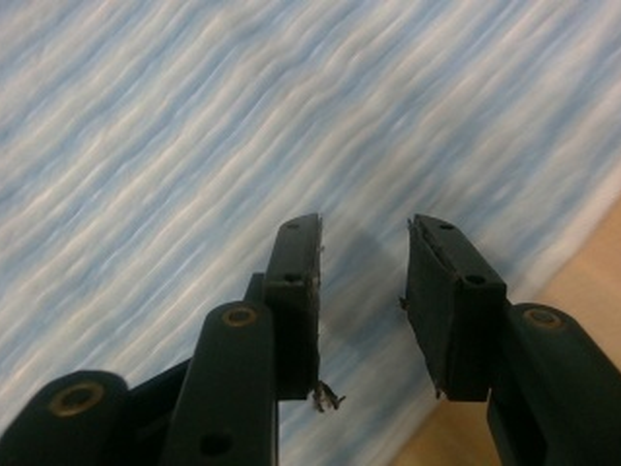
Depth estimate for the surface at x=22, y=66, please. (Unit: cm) 15.0cm
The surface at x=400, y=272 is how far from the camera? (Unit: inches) 5.1in
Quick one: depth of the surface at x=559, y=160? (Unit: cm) 13.2cm
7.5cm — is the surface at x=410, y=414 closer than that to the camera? No
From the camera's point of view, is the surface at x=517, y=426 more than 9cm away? No
